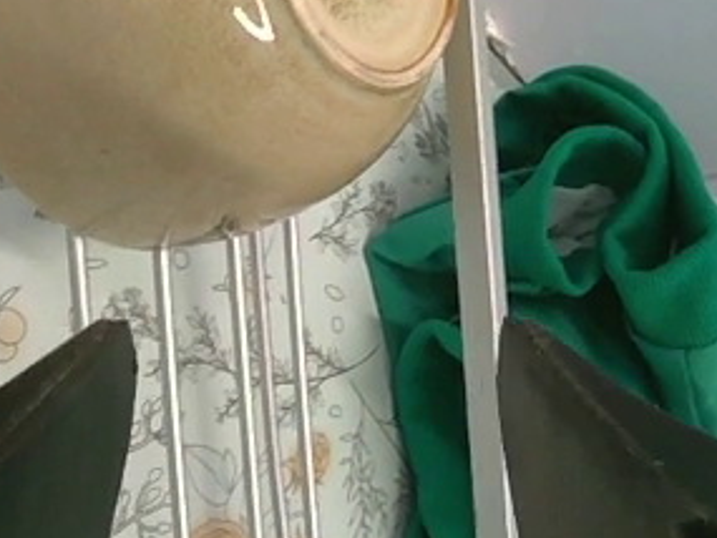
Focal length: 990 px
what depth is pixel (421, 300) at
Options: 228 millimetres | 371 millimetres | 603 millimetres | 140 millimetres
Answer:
371 millimetres
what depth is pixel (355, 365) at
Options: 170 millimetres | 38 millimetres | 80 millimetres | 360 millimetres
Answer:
360 millimetres
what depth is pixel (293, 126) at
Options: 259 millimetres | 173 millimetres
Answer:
173 millimetres
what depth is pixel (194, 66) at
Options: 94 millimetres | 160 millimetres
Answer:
160 millimetres
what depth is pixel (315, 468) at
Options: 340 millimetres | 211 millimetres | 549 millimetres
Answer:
340 millimetres
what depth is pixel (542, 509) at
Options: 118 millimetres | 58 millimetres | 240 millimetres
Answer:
118 millimetres
